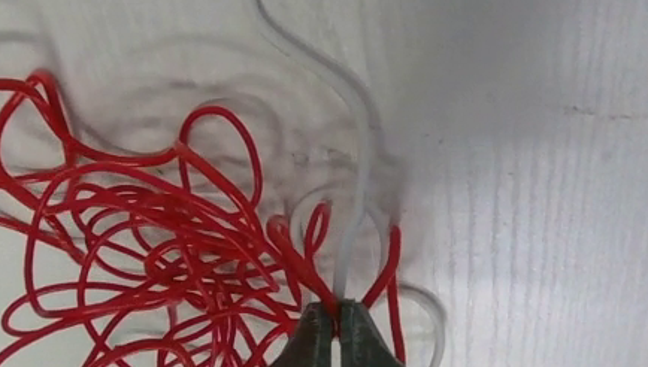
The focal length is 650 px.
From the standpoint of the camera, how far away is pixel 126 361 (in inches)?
9.27

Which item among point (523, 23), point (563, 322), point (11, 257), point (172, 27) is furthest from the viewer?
point (11, 257)

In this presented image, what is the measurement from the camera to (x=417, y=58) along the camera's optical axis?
138 millimetres

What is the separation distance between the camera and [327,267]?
7.01 inches

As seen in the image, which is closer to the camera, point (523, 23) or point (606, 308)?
point (523, 23)

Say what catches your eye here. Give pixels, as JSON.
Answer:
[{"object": "white cable", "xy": [362, 169]}, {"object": "red strand", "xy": [159, 245]}]

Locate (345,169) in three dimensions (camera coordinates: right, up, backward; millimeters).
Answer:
(5, 3, -159)

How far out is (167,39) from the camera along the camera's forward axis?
0.150 meters

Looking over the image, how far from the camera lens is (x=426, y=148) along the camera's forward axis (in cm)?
15.0

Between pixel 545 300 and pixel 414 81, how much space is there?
7.2 cm

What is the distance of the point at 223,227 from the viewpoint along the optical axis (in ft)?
0.559

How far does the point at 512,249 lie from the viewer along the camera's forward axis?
16.1 cm

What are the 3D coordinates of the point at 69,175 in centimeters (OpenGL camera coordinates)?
(-6.9, 0.2, -17.6)

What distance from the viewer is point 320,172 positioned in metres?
0.162

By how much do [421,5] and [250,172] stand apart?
0.204 ft

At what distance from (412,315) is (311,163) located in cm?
5.7

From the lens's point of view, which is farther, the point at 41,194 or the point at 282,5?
the point at 41,194

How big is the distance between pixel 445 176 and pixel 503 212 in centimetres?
1.7
